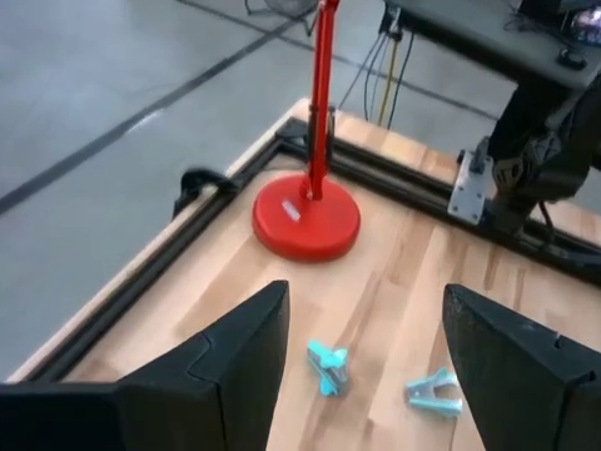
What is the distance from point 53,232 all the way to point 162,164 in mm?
585

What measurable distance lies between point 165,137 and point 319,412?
81.57 inches

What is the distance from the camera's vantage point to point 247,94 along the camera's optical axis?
103.50 inches

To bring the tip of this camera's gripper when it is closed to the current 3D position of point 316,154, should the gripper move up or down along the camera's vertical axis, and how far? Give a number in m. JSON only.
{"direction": "up", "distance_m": 0.110}

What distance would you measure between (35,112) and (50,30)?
37.72 inches

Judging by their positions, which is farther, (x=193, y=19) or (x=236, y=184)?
(x=193, y=19)

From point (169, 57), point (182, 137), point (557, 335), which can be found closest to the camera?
point (557, 335)

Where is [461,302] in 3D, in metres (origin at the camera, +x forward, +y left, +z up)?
(0.090, -0.037, -0.018)

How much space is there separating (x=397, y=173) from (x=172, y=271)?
15.88 inches

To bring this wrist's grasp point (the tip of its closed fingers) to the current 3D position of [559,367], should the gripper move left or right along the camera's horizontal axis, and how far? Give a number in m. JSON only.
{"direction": "right", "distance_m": 0.022}

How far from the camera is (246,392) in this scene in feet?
0.236

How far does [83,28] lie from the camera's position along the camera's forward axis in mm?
2916

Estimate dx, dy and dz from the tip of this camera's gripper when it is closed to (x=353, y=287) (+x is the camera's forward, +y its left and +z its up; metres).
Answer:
(0.419, -0.052, -0.061)

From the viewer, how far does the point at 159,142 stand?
219.7 cm

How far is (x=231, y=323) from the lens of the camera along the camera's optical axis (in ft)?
0.268

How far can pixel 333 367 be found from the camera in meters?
0.421

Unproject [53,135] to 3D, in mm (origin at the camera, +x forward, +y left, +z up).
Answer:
(2110, 1230, 446)

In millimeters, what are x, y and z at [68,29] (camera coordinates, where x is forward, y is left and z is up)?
(2871, 1572, 1331)

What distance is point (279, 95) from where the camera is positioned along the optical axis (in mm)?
2671

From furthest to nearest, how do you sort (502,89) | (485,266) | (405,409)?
(502,89)
(485,266)
(405,409)

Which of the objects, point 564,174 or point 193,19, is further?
point 193,19

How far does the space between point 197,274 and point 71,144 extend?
1.927m

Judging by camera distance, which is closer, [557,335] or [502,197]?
[557,335]

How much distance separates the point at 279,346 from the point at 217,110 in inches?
99.21

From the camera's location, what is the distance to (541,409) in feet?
0.202

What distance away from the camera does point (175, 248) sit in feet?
1.686

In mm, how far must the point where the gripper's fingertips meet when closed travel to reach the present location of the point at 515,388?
45
